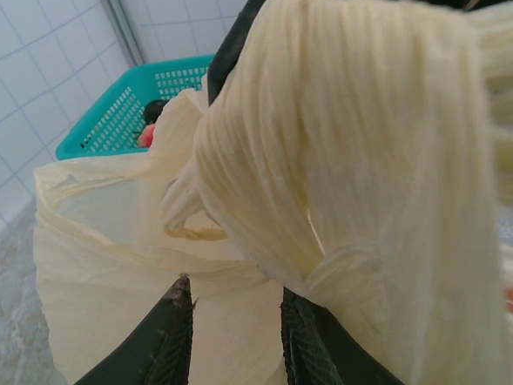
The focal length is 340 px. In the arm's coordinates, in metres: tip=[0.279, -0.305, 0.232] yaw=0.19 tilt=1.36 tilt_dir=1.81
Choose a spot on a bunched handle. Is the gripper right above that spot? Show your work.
Bunched handle: at (320, 141)
Where the gripper would land: (238, 295)
Gap right in the image ≈ 0.025 m
Gap up in the image ≈ -0.008 m (measured in the arm's xy plane; from this camera angle, the point appears above the landing spot)
Image right, in the arm's axes = (cos(yaw), sin(yaw)) = (cos(0.19), sin(0.19)) = (0.982, 0.189)
Image up, in the arm's axes = (-sin(yaw), cos(yaw)) = (-0.189, 0.982)
Move = gap right * image right + gap up * image up = 0.025 * (0.982, 0.189) + (-0.008) * (-0.189, 0.982) = (0.026, -0.003) m
Goal = tip + move = (0.279, -0.305) + (0.026, -0.003) = (0.305, -0.308) m
Distance to move = sqrt(0.026^2 + (-0.003)^2) = 0.026 m
Lined up (within 0.02 m)? 0.026 >= 0.02, so no
